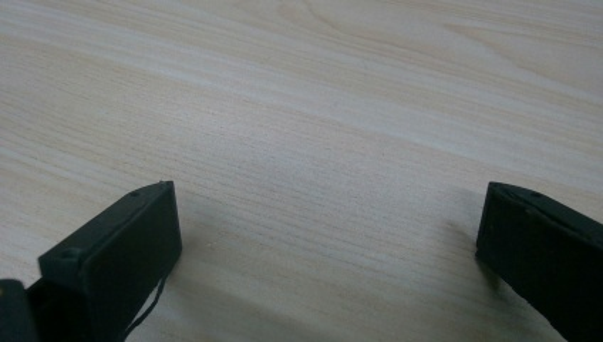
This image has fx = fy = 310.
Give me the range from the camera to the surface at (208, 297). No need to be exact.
9 centimeters
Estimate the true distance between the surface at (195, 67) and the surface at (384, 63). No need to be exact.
8 centimeters
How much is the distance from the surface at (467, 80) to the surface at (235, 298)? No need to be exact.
12 centimeters
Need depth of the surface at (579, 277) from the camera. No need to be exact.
6 centimeters
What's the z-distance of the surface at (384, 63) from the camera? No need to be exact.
13 centimeters
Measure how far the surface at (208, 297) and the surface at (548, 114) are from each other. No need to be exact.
14 centimeters
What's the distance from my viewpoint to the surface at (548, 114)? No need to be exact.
12 centimeters
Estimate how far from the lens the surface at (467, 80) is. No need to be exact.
13 centimeters
